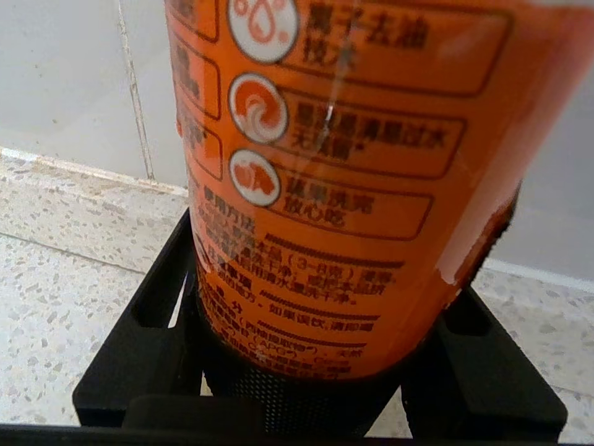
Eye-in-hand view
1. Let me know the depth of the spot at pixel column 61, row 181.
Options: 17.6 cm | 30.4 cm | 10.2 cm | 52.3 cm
17.6 cm
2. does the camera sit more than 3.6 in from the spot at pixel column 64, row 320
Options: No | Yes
Yes
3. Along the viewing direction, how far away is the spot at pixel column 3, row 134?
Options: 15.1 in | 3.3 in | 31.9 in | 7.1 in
7.1 in
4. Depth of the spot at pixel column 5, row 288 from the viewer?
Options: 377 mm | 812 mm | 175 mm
175 mm
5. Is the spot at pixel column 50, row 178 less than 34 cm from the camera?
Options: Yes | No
Yes
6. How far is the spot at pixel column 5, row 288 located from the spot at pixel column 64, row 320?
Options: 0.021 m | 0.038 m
0.038 m
